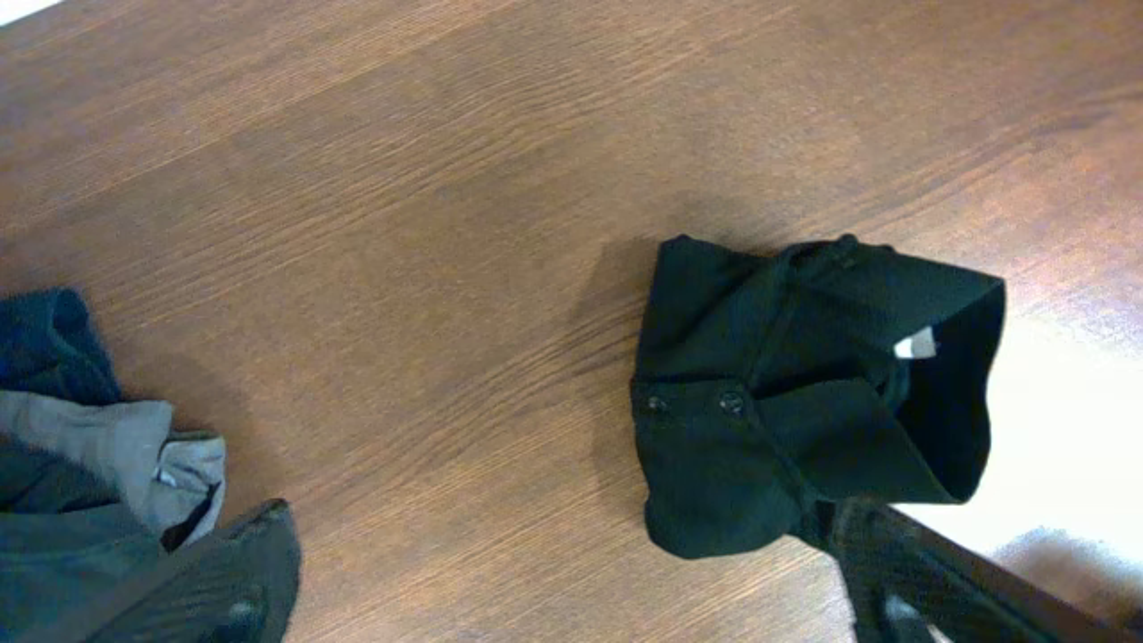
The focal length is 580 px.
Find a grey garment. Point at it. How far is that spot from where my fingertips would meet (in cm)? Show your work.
Where the fingertips would meet: at (568, 527), depth ≈ 9.5 cm
Grey garment: at (161, 467), depth ≈ 34.9 cm
Forward = object depth - fingertip depth = 34.9 - 9.5 = 25.4 cm
Right of the fingertips ≈ -25.0 cm
Down from the fingertips ≈ 5.4 cm
Straight-line distance = √(forward² + right² + down²) = √(25.4² + (-25.0)² + 5.4²) = 36.0 cm
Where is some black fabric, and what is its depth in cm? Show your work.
Position in the image: (792, 422)
Edge pixels: (632, 398), (982, 394)
Apparent span = √((982 - 632)² + (398 - 394)²) = 350 px
True span ≈ 19.8 cm
Depth = focal length × true span / apparent span = 580 × 19.8 / 350 = 32.8 cm
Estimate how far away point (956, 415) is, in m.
0.33
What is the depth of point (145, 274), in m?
0.39
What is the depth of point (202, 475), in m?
0.35
